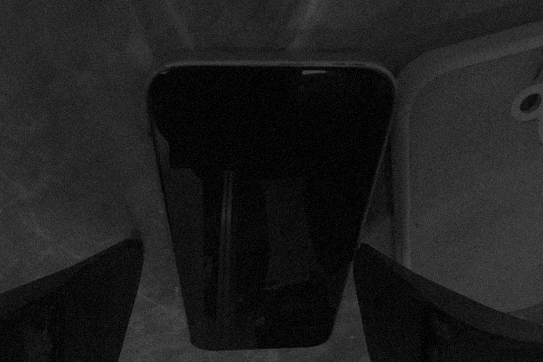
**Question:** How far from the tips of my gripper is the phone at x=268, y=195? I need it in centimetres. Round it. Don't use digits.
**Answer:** Three centimetres

